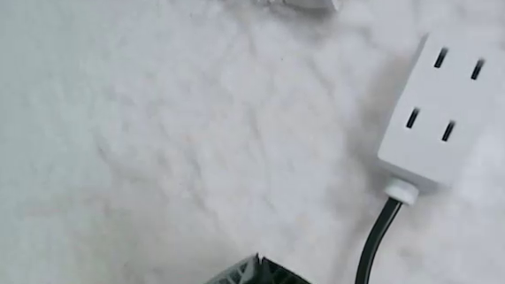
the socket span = 4.6 cm.
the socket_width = 2.5 cm.
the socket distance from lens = 12.1 cm.
